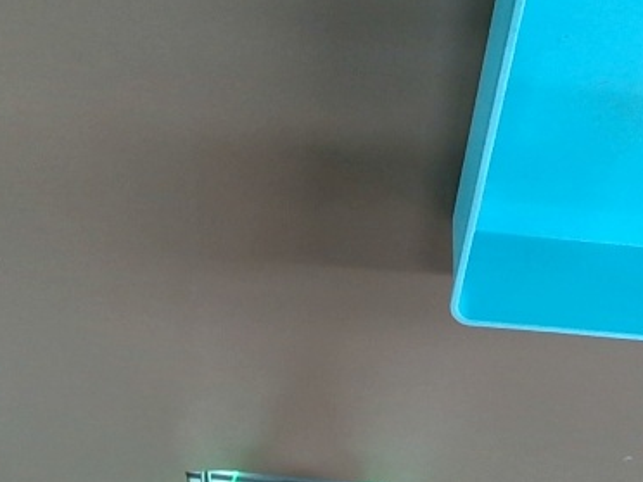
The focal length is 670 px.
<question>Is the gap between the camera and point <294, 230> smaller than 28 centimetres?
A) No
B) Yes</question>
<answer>A</answer>
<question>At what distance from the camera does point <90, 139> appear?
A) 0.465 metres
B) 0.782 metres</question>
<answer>A</answer>
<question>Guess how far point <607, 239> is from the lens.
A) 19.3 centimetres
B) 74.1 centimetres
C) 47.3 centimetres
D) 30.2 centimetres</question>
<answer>C</answer>
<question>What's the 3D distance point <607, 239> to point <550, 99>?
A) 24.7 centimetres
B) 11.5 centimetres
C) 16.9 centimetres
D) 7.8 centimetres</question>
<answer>B</answer>
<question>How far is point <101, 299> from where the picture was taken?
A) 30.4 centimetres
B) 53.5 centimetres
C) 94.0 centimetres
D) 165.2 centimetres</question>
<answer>B</answer>
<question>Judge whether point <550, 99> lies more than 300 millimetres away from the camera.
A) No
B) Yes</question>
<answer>B</answer>
